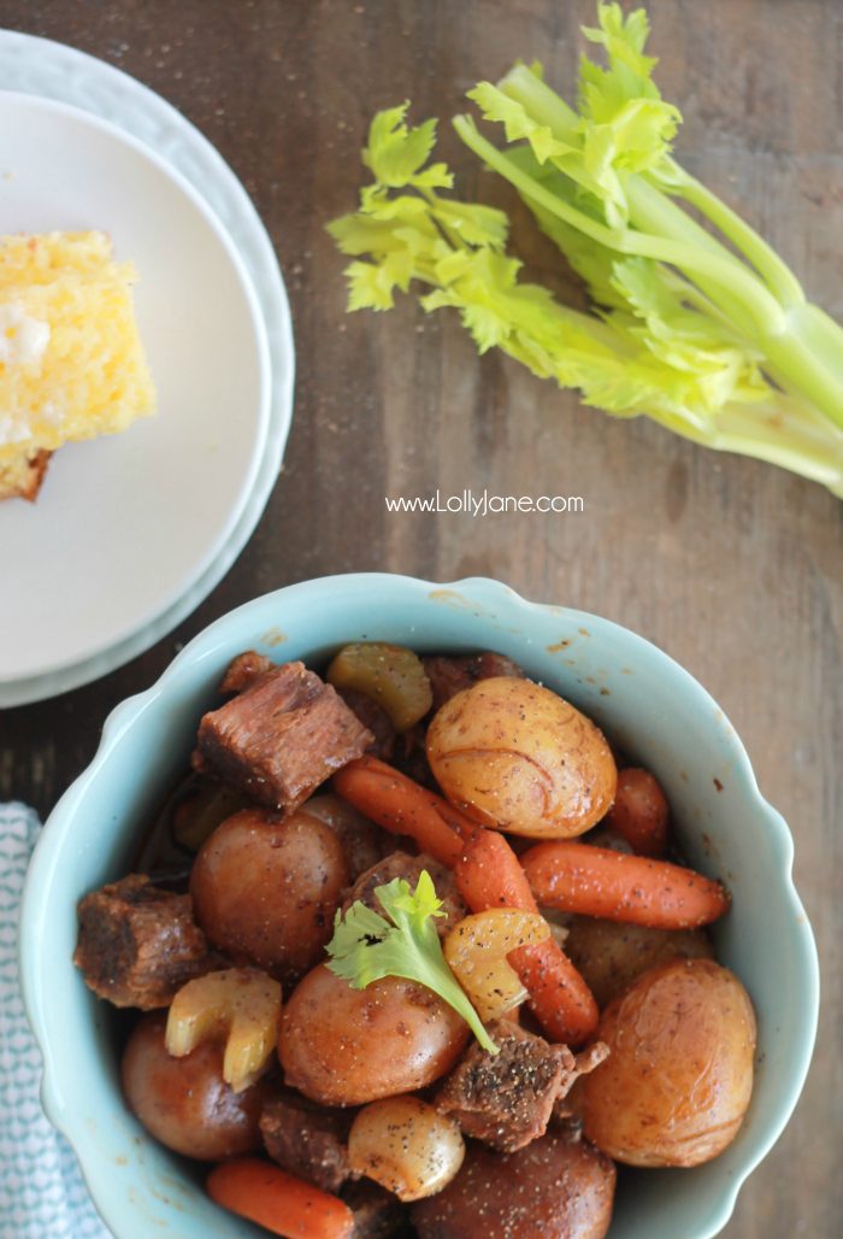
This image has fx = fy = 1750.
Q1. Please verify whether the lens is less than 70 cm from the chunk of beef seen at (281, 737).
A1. yes

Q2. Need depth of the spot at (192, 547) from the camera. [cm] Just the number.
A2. 49.3

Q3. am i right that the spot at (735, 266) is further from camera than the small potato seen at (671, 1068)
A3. yes

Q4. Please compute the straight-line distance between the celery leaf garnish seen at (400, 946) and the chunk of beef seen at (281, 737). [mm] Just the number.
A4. 63

